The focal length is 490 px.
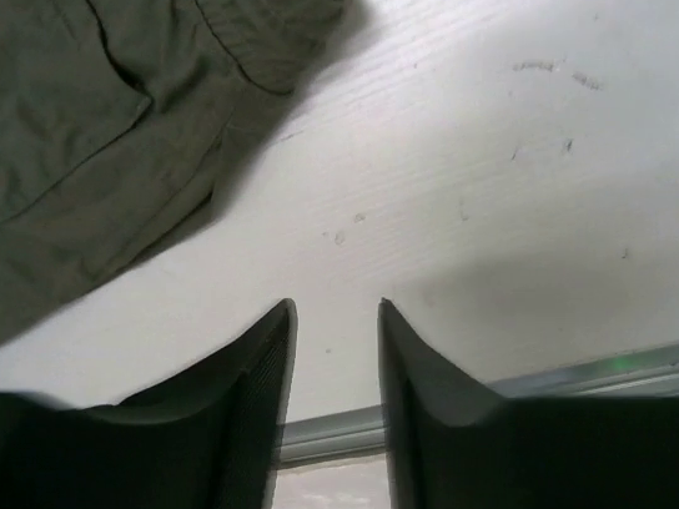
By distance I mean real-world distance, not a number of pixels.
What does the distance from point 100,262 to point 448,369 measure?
0.829 ft

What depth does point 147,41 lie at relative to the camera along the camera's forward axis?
226mm

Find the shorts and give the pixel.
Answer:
(94, 99)

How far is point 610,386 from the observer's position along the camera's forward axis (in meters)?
0.233

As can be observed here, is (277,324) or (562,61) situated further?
(562,61)

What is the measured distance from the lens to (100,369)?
1.094 feet

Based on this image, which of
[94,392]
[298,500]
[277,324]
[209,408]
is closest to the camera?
[209,408]

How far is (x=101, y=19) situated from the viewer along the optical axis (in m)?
0.231

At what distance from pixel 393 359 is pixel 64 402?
1.128 ft

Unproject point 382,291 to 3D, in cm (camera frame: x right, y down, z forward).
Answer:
(2.2, 1.9, 25.1)

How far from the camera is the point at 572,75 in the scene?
0.192 metres

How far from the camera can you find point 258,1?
181 millimetres

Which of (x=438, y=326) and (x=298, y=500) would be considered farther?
(x=298, y=500)

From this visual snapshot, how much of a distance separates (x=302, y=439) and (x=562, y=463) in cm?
29.5

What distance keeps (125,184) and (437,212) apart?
0.537ft

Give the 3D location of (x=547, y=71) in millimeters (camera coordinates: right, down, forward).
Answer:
(84, -74, 195)

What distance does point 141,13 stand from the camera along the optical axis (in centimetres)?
22.4

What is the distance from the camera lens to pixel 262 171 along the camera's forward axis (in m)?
0.246
